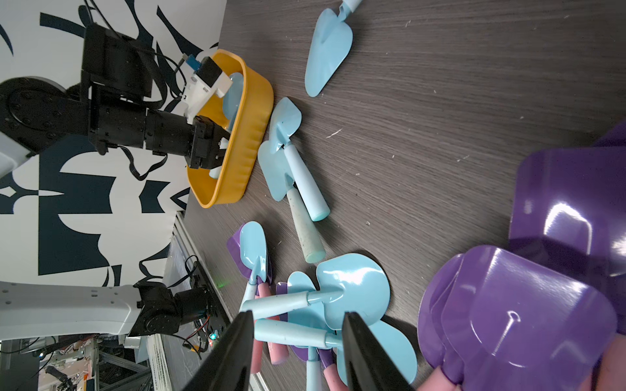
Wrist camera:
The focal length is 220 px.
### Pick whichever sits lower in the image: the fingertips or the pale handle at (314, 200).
The fingertips.

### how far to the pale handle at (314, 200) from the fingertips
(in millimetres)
Approximately 181 mm.

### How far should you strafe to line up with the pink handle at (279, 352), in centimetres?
3.1 cm left.

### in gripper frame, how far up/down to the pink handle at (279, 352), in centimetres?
21.6 cm down.

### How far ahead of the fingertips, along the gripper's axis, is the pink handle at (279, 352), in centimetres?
Approximately 11.3 cm.

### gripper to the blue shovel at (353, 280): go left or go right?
Right.

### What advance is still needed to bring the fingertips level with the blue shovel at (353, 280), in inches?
Approximately 4.7 in.

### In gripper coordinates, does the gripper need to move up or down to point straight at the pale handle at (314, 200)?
Down.

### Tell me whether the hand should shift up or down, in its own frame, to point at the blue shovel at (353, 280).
Down.

